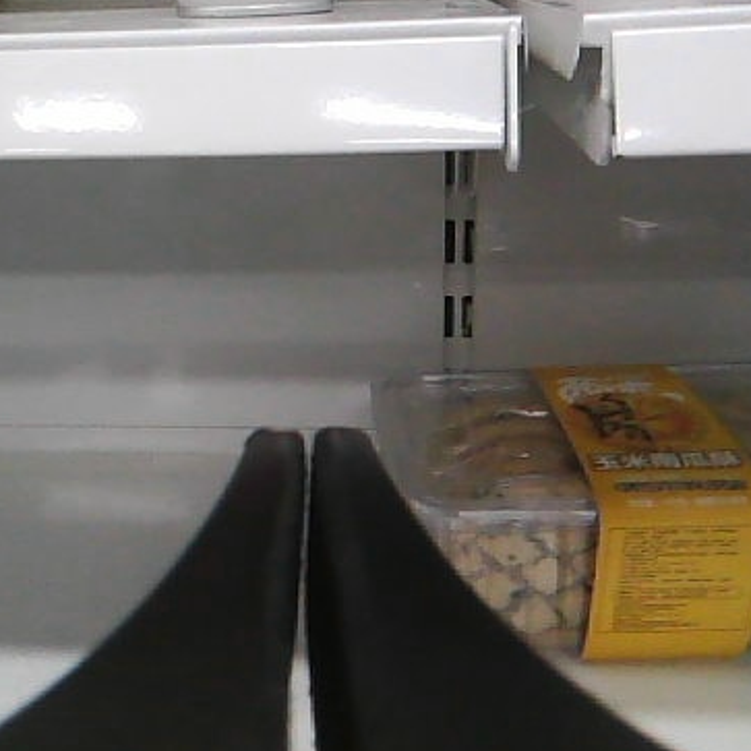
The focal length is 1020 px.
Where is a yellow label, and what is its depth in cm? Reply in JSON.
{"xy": [685, 503], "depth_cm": 42.9}
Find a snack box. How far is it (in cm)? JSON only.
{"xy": [478, 456], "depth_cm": 48.8}
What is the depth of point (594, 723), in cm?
6.4
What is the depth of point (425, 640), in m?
0.075
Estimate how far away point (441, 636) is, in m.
0.076
